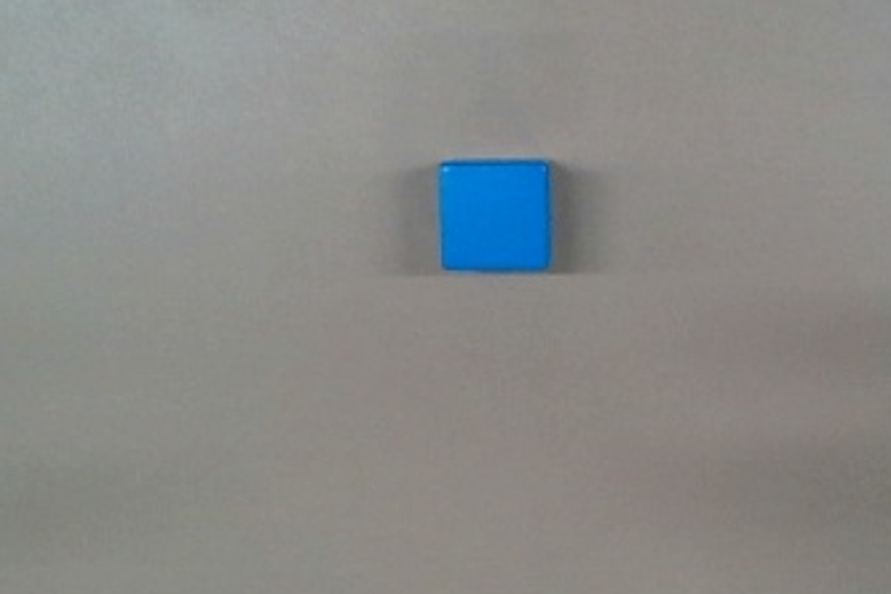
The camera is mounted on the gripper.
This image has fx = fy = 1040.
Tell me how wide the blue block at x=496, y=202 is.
roughly 5.0 cm
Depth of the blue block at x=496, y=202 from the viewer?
roughly 47.4 cm
